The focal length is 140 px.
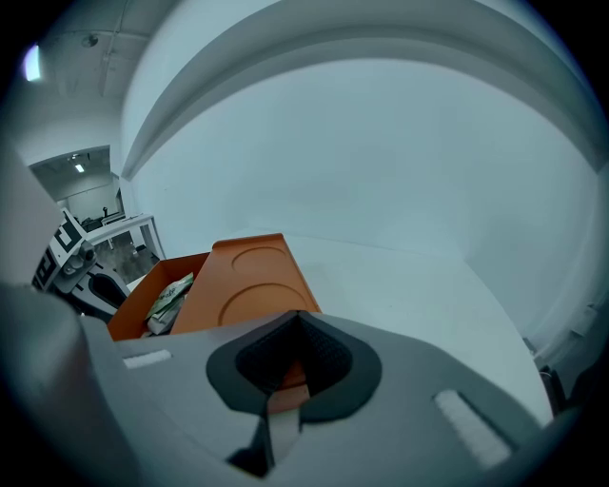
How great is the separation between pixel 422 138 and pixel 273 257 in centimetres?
44.9

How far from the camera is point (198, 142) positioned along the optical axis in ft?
1.81

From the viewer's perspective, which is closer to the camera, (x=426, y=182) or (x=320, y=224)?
(x=426, y=182)

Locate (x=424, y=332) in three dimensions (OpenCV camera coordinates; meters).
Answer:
(0.170, 0.129, 0.146)

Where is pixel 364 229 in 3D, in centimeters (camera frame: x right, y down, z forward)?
(17.9, -3.3, 40.4)

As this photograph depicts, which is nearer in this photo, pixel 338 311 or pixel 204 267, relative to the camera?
pixel 204 267

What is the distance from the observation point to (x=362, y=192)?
1.221 ft

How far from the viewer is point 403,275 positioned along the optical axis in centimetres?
27.0

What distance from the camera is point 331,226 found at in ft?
1.46

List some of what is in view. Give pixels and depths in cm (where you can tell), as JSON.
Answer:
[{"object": "lid", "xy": [252, 290], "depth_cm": 14.8}, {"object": "green packet", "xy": [172, 295]}]

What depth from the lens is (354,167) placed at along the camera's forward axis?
35.7 cm

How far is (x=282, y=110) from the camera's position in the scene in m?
0.37

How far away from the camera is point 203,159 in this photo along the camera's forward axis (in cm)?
57.5

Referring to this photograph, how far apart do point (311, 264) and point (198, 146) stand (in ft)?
2.68

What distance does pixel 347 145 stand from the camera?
0.34 meters

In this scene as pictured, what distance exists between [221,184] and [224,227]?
213mm

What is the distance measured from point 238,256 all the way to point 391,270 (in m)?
0.31
